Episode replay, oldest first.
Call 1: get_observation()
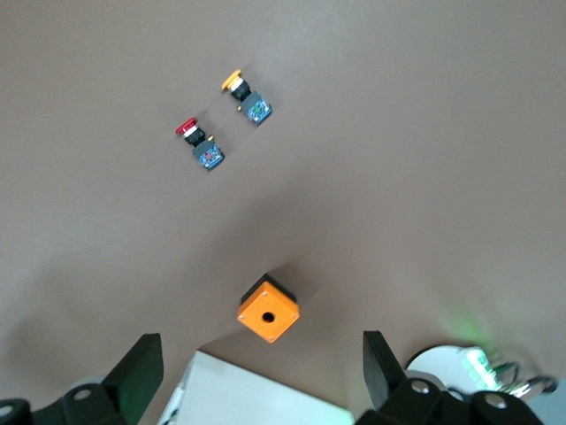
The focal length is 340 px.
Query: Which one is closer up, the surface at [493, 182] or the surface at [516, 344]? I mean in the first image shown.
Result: surface at [493, 182]
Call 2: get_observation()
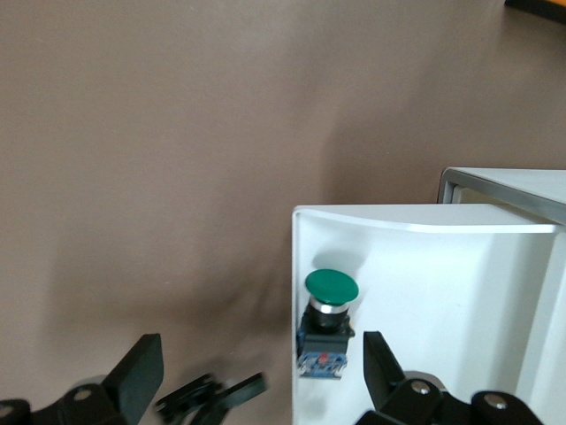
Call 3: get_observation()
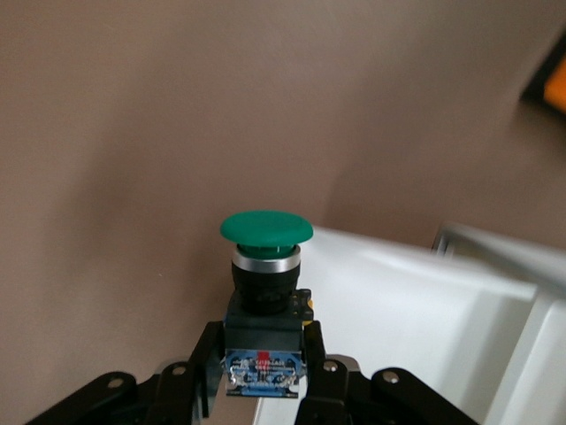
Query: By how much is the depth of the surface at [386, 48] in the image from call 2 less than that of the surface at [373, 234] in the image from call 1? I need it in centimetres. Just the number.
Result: 31.4
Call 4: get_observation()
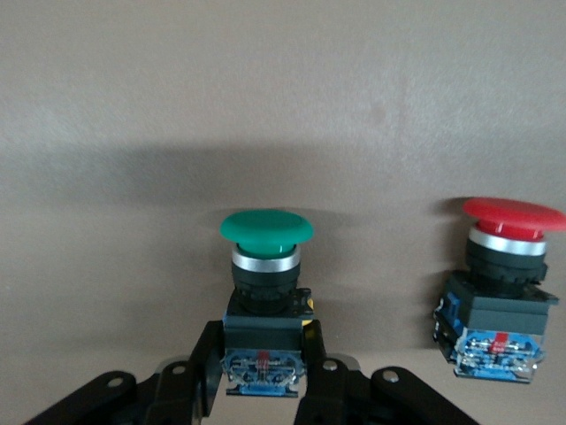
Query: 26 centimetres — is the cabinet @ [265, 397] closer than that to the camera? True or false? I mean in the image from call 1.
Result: false
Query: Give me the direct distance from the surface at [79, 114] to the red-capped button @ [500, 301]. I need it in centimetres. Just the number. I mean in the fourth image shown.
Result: 20.6
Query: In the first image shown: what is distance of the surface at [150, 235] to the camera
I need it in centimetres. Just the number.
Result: 58.8
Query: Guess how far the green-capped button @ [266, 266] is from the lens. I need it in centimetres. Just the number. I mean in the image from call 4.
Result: 13.6
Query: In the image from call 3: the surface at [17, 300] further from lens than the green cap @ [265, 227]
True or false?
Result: true
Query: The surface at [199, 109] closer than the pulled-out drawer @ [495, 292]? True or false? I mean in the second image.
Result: false
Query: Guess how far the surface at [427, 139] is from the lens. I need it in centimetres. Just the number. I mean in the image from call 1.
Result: 55.4
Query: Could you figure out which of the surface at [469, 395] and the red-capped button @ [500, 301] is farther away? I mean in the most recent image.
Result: surface at [469, 395]
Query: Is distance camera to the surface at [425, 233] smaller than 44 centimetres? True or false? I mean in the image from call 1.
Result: false
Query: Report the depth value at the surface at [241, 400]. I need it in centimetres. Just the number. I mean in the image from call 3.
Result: 39.6
